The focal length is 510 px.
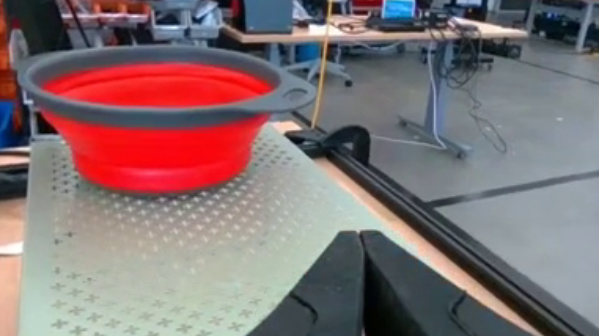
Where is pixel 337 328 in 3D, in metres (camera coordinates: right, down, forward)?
(0.005, 0.020, 0.063)

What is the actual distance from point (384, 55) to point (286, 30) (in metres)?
3.469

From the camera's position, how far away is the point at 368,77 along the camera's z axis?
484.3cm

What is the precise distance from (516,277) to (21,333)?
0.474 meters

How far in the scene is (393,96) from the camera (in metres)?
4.288

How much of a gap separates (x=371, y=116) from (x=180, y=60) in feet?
11.155

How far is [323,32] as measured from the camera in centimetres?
247.9

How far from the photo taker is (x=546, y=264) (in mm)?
2128

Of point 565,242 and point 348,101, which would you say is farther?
point 348,101

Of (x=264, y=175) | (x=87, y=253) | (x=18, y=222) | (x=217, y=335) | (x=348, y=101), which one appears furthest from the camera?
(x=348, y=101)

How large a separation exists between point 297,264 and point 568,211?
2665mm

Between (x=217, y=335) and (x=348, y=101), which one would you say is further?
(x=348, y=101)

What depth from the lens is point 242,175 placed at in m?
0.419

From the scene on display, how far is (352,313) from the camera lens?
68mm

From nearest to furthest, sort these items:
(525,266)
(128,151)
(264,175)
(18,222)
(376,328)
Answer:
(376,328) < (128,151) < (264,175) < (18,222) < (525,266)

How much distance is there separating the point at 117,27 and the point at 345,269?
2366 mm

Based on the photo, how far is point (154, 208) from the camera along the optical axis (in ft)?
1.184

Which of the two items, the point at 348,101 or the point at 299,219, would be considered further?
the point at 348,101

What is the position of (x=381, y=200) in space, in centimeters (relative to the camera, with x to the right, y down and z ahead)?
(11.6, 4.5, 70.8)

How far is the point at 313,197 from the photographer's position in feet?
1.280

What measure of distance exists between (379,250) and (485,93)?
4.771 meters

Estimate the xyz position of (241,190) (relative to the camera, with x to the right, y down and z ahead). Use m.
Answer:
(-0.045, 0.018, 0.393)

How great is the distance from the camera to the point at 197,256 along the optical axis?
0.310 metres
